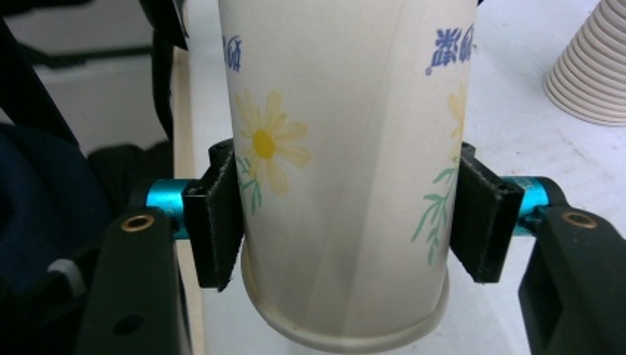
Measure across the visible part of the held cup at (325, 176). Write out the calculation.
Real size ≈ 5.5 cm
Opposite edges: (238, 176), (456, 176)
Size in the image = 456 - 238 = 218 px
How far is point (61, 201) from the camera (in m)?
0.261
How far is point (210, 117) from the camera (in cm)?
24.2
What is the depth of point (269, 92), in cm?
6.7
